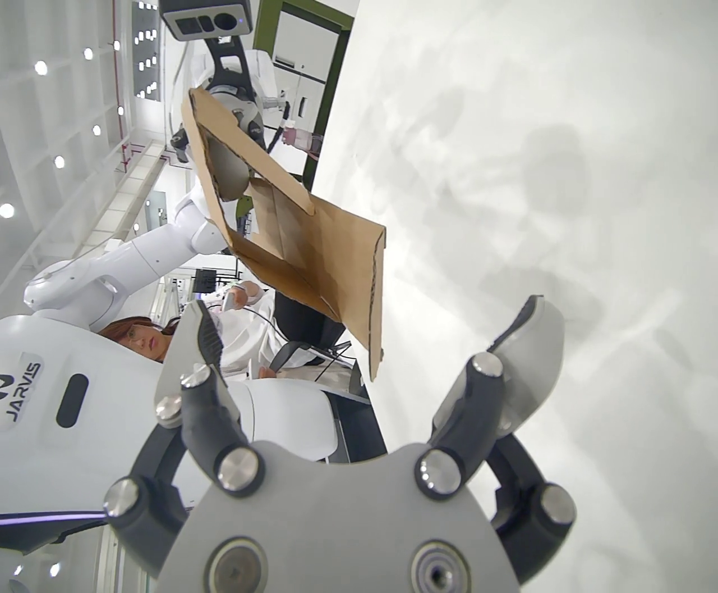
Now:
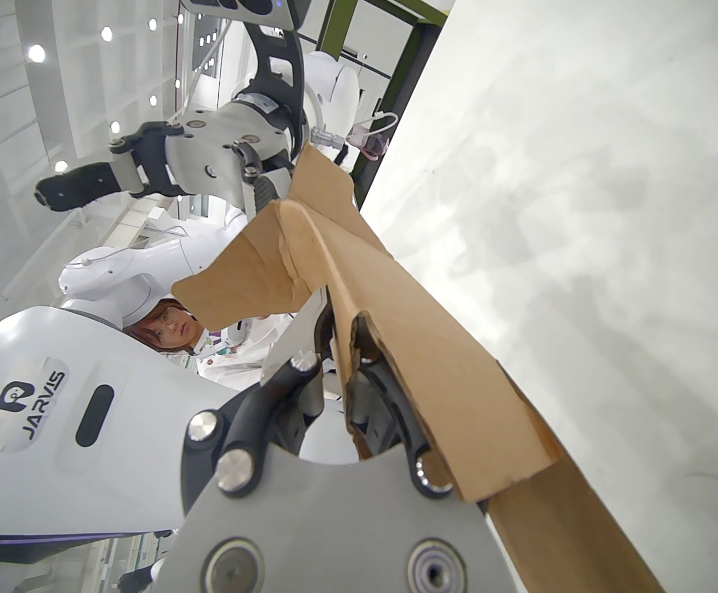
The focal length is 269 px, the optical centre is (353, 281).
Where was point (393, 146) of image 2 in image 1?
[325, 139]
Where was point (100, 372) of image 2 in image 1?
[73, 362]
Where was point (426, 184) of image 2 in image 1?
[353, 166]
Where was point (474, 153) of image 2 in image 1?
[382, 131]
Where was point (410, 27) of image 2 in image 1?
[336, 35]
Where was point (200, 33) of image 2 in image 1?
[139, 58]
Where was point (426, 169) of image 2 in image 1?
[352, 154]
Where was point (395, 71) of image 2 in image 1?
[328, 76]
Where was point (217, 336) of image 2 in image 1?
hidden
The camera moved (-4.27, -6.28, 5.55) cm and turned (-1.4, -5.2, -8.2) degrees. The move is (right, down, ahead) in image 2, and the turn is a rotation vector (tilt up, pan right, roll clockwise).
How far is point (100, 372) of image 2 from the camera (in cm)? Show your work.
In image 1: (73, 362)
Lens distortion: too large to triangulate
Depth by eye ~ 30.5 cm
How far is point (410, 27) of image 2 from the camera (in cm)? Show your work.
In image 1: (336, 35)
Lens distortion: too large to triangulate
Depth by eye ~ 83.3 cm
